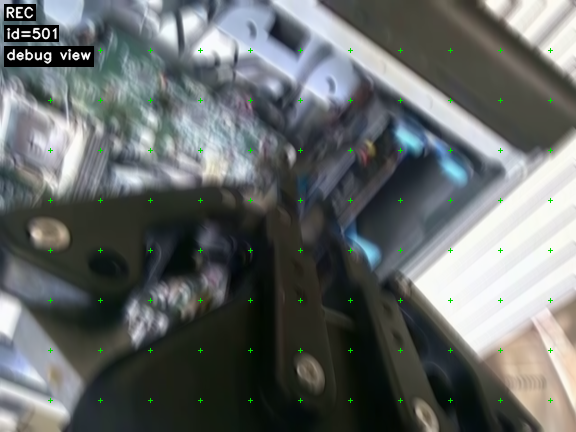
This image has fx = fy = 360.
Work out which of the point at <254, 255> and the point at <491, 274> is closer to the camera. the point at <254, 255>
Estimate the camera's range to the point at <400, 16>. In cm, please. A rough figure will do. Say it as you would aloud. fifteen centimetres
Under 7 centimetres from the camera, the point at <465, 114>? no
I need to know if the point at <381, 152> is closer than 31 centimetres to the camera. yes
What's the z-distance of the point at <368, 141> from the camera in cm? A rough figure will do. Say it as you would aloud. nineteen centimetres
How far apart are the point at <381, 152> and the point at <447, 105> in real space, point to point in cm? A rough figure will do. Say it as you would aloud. four centimetres
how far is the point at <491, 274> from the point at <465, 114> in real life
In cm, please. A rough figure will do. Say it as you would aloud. thirty-one centimetres
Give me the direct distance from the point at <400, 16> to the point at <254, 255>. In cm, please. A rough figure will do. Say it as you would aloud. twelve centimetres
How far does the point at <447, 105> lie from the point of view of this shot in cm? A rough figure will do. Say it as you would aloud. seventeen centimetres
